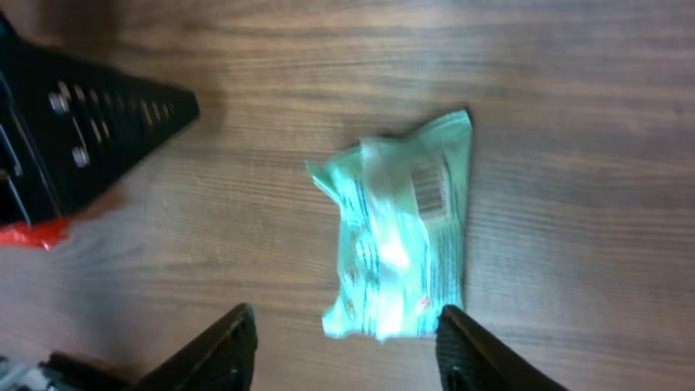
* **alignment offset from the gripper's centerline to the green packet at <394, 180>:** Right 22 mm, then up 10 mm
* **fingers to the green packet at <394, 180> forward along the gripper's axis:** 77 mm
